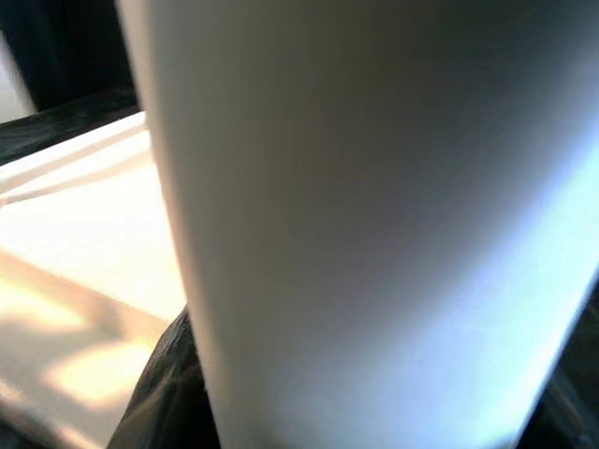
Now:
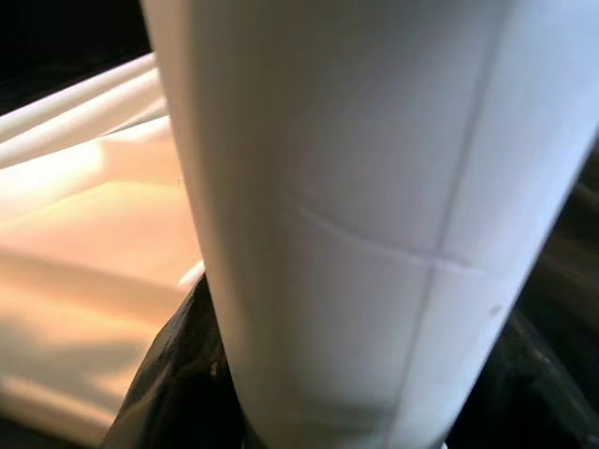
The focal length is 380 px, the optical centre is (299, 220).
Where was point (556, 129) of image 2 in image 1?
out of view
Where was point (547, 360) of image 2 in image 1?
on the gripper
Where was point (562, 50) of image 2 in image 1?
out of view
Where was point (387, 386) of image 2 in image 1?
out of view
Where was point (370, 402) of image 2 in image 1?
out of view
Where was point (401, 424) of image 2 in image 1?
out of view
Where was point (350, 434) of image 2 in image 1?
out of view
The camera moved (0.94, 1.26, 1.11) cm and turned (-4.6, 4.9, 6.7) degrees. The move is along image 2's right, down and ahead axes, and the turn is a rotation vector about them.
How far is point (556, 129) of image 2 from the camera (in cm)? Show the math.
Match in image 1: out of view, so can't triangulate
Estimated depth ~ 4.6 cm
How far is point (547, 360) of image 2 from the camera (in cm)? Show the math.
Match in image 1: it moves with the camera, so can't triangulate
Estimated depth ~ 5.7 cm
